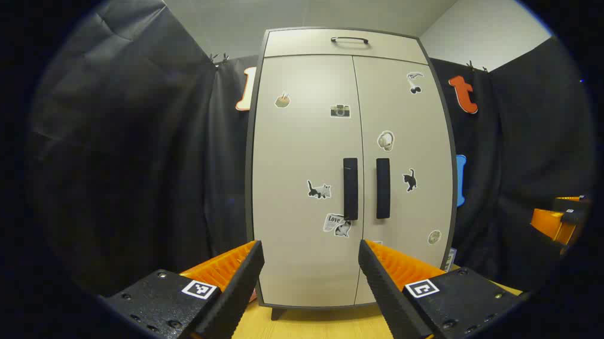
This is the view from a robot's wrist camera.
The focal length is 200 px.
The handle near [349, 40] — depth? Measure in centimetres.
Approx. 42.3 cm.
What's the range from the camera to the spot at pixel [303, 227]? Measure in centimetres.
Approx. 39.8 cm.
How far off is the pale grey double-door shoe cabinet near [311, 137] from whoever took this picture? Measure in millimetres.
Approx. 405 mm.
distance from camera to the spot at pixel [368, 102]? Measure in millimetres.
Approx. 398 mm.
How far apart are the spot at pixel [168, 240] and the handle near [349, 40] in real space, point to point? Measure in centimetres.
Approx. 100.5 cm.
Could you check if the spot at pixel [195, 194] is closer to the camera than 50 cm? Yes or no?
No.
